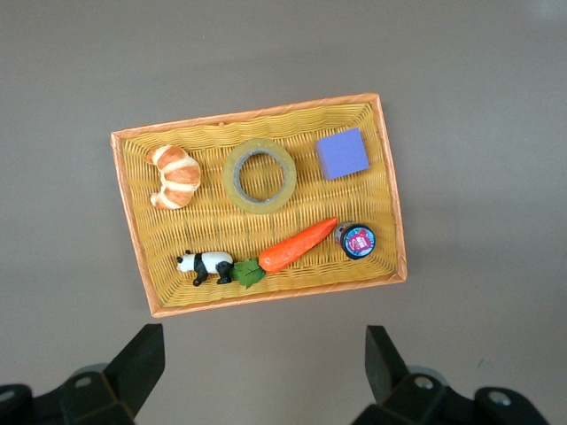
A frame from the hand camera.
How far from the tips of my gripper is the basket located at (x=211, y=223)? In cm, please.
The basket is 41.8 cm away.
In the left-right direction, how far is the tape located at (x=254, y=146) from the fingers? In cm, please.
About 3.6 cm to the left, I think.
Wrist camera view: which way, up or down, to aim the gripper at the tape?
Up, in the image.
From the fingertips, how far forward (along the gripper axis) is the tape? In cm, please.
35.1 cm in the pointing direction.
